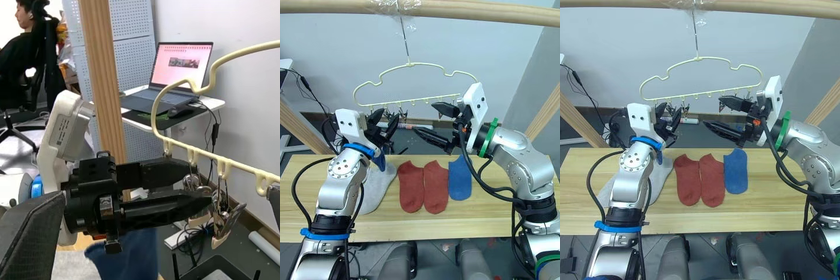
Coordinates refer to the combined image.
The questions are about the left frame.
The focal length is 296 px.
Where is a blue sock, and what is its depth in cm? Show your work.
Pixel: (129, 269)
Edges: (101, 279), (158, 259)
Apparent size = √((158 - 101)² + (279 - 259)²) = 60 px
Real size ≈ 6.5 cm
Depth = focal length × real size / apparent size = 296 × 6.5 / 60 = 32.1 cm
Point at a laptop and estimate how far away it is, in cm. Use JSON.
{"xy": [177, 71], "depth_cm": 141.1}
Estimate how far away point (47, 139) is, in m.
0.21
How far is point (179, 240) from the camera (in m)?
1.35
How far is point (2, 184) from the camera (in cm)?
22.3
